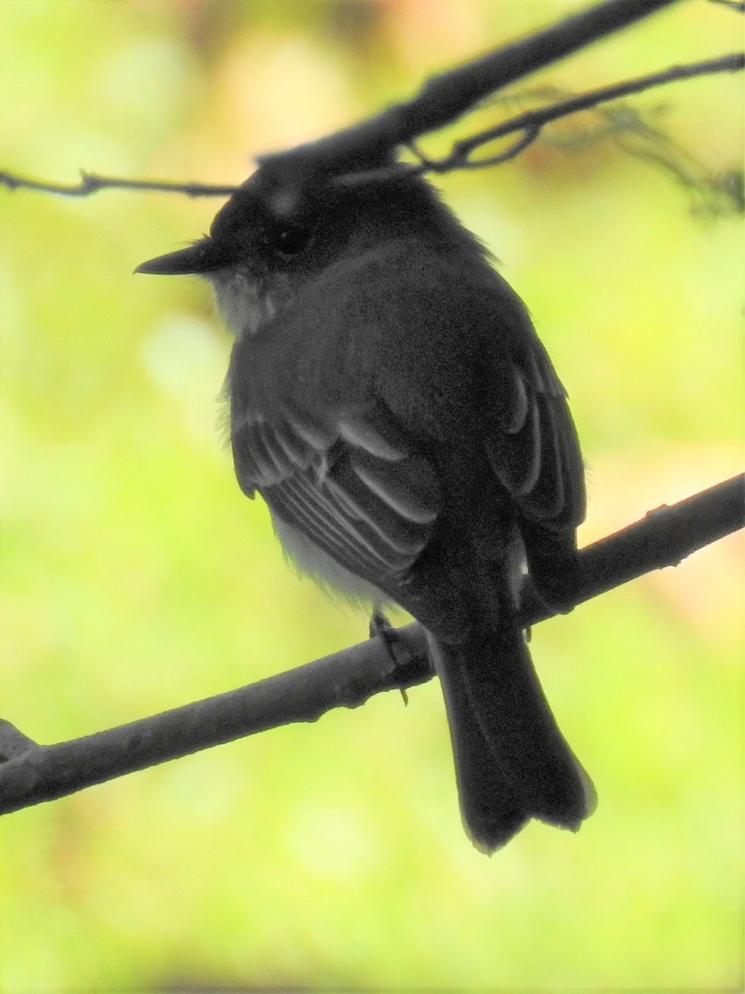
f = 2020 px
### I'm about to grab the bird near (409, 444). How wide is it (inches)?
Something like 2.6 inches.

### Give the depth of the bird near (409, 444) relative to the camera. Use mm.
Roughly 390 millimeters from the viewpoint.

